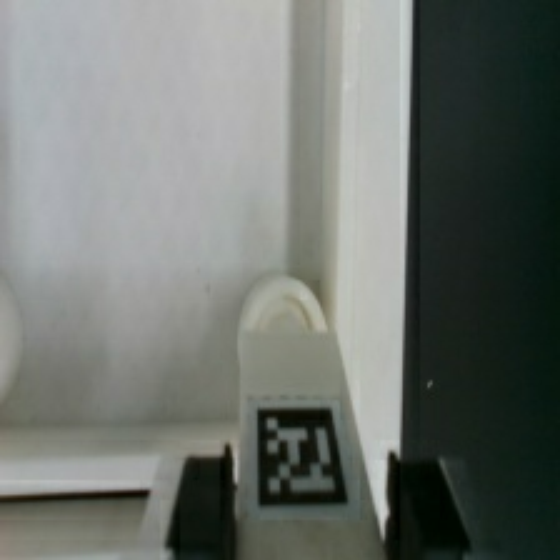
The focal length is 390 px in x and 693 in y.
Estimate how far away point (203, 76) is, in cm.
16.0
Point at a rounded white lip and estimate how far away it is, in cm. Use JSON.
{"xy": [283, 311], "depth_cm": 15.4}
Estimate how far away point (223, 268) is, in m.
0.16
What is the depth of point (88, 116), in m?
0.15
